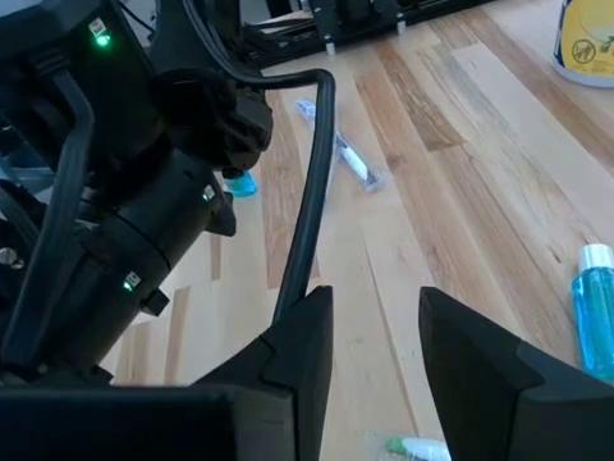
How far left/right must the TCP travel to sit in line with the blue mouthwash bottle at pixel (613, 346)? About 15.4 centimeters to the right.
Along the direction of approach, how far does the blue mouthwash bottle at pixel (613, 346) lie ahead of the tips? 11.1 centimeters along the approach axis.
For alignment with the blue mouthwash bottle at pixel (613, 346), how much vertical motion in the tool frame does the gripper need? Approximately 9.4 centimeters down.
